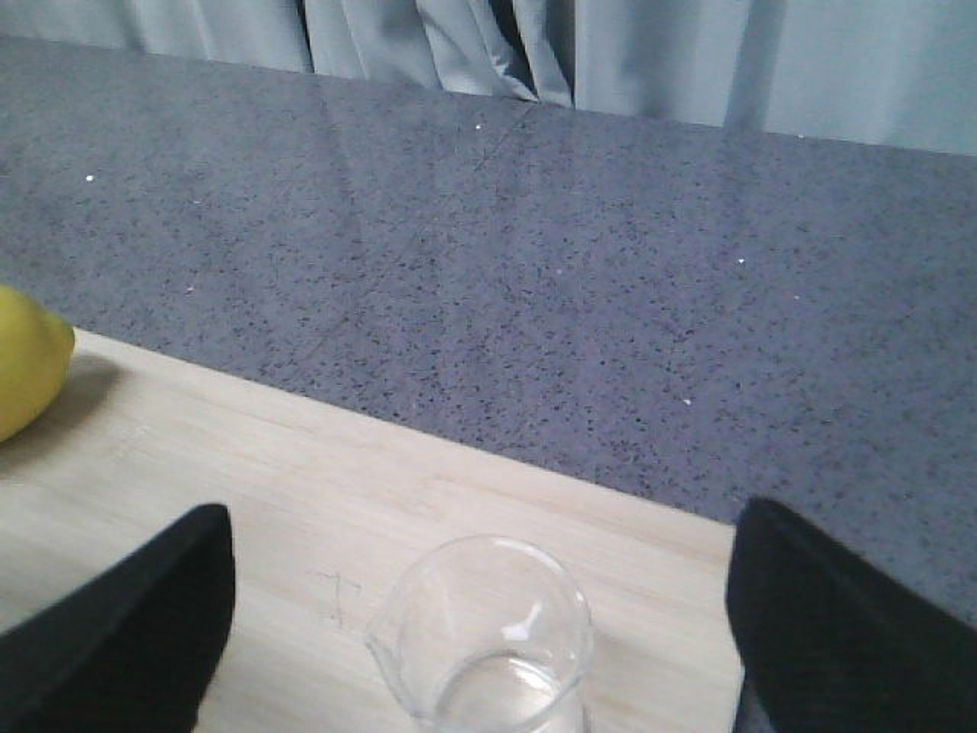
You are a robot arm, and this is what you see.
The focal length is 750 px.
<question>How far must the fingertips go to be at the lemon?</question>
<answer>25.7 cm</answer>
